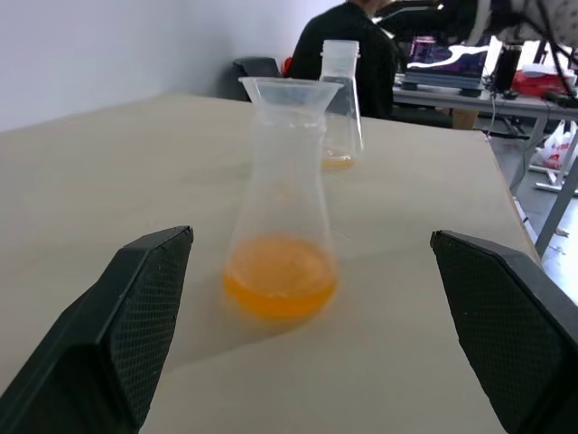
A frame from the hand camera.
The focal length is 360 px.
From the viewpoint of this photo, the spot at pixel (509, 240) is 35 cm away.
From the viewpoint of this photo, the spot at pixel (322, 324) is 23 cm away.
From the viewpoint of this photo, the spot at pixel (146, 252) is 7 cm away.
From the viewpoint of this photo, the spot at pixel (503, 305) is 7 cm away.
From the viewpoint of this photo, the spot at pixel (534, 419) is 6 cm away.
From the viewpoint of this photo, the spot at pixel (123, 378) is 6 cm away.
